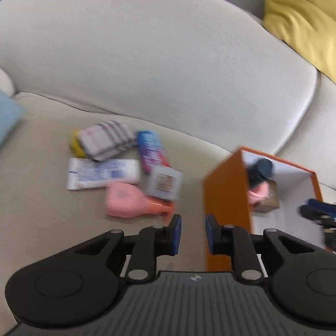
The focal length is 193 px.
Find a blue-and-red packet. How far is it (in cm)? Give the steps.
Position in the image: (150, 150)
Edges: (138, 154), (162, 146)
Size in pixels = √((162 - 138)² + (154 - 146)²) = 25 px
Physical size ≈ 4.4 cm
Distance from the camera = focal length × physical size / size in pixels = 193 × 4.4 / 25 = 34.0 cm
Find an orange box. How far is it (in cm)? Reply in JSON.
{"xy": [224, 204], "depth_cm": 28.8}
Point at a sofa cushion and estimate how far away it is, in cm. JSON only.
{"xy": [40, 201], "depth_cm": 21.4}
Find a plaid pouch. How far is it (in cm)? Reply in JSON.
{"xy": [106, 141], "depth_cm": 27.3}
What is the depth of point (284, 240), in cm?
8.4
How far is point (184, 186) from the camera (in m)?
0.339
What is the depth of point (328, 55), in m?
0.324
